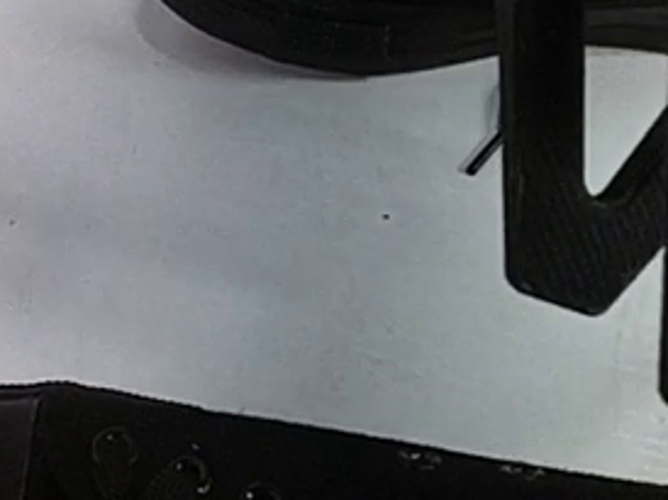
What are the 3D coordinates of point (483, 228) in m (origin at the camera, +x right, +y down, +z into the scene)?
(0.042, -0.006, 0.228)

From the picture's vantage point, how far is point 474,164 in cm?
24.0

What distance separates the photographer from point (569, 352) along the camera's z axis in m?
0.206

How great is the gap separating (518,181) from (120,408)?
105 millimetres

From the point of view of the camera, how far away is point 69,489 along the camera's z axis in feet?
0.503

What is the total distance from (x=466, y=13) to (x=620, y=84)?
0.057 m

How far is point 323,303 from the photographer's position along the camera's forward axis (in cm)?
22.0

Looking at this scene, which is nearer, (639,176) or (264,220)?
(639,176)

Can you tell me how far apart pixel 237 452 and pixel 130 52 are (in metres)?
0.169

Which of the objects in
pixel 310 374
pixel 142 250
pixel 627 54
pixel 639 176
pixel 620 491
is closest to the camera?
pixel 639 176

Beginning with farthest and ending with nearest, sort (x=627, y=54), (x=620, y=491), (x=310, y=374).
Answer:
(x=627, y=54)
(x=310, y=374)
(x=620, y=491)

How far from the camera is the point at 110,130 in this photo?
0.259m

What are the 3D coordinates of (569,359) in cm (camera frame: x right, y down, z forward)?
(6.0, 2.8, 20.5)

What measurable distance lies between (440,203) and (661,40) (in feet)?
0.315

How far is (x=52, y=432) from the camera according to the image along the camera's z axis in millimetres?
162

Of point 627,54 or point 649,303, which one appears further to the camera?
point 627,54

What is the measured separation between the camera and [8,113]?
0.879 feet

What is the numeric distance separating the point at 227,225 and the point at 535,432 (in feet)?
0.337

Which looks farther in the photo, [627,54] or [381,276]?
[627,54]

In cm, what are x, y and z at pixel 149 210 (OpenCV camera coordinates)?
(-5.4, -1.1, 24.1)

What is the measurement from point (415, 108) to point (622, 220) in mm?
158

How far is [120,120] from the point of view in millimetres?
261

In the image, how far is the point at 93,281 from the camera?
230 mm
